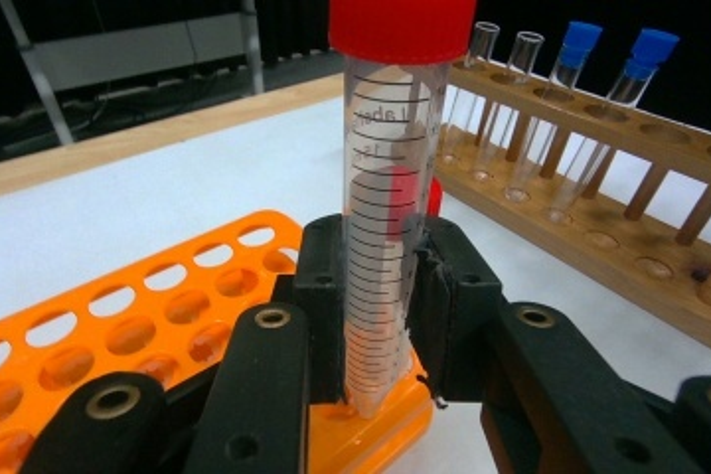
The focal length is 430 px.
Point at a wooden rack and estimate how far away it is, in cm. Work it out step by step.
Pixel: (684, 279)
Edges: (577, 267), (630, 110)
Apparent span = √((630 - 577)² + (267 - 110)²) = 166 px
True span ≈ 9.1 cm
Depth = focal length · true span / apparent span = 430 · 9.1 / 166 = 23.6 cm
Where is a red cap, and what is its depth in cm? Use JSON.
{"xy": [388, 32], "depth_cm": 5.2}
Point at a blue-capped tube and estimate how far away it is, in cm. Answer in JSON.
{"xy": [656, 42], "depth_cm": 19.9}
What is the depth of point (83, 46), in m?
1.391
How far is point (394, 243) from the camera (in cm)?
7.1
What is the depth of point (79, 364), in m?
0.154
